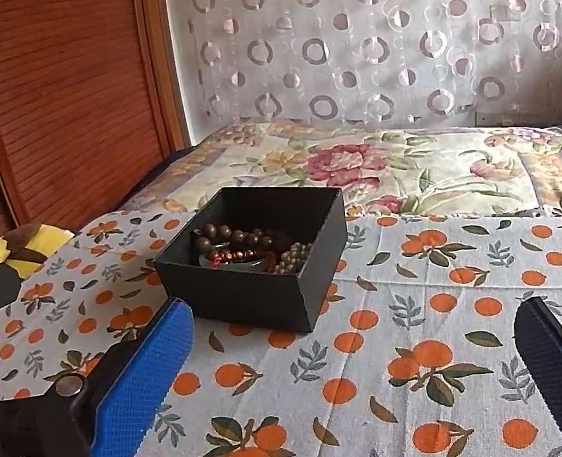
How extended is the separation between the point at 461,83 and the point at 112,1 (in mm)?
1717

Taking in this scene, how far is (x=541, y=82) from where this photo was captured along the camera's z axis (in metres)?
1.641

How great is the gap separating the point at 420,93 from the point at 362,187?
3.894ft

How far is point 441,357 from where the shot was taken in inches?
9.50

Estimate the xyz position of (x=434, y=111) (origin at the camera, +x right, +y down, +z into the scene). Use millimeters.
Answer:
(821, -635, 1970)

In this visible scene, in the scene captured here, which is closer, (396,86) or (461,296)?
(461,296)

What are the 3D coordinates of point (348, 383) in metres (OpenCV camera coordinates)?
(0.041, 0.102, 0.243)

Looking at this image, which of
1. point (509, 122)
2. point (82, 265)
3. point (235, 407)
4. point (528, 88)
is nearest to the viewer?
point (235, 407)

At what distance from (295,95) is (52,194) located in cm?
155.6

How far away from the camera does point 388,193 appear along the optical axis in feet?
3.324

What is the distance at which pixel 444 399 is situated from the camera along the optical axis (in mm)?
213

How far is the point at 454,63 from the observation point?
5.904ft

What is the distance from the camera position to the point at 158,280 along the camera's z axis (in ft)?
1.258

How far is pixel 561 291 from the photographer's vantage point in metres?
0.253

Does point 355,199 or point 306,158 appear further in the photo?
point 306,158

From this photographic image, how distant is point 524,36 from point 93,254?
6.838 feet

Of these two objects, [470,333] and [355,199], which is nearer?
[470,333]

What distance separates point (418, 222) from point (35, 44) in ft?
3.434

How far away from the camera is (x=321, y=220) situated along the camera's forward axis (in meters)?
0.367

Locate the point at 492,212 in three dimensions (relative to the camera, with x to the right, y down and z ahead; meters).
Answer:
(0.489, -0.031, 0.828)

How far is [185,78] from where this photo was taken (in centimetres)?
231.5

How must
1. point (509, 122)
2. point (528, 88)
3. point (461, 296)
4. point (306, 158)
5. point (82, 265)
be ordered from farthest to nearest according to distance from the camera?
point (509, 122) → point (528, 88) → point (306, 158) → point (82, 265) → point (461, 296)

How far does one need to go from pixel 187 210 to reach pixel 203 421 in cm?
83.8
